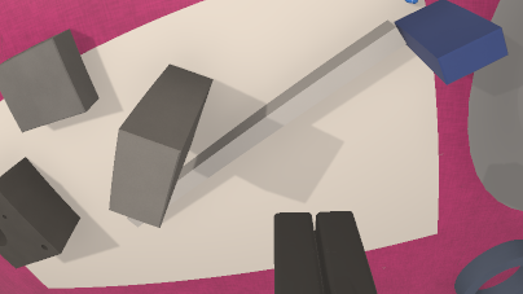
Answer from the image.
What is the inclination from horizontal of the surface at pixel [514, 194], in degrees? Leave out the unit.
21
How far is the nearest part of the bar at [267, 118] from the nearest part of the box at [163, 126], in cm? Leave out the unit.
0.9
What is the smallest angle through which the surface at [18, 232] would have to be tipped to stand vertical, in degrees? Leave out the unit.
90
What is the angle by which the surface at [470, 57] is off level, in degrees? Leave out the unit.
0
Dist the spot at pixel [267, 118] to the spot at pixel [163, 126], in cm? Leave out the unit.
7.1
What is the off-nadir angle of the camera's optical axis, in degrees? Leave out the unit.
34
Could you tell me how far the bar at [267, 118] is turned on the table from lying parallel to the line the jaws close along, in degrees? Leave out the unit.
38
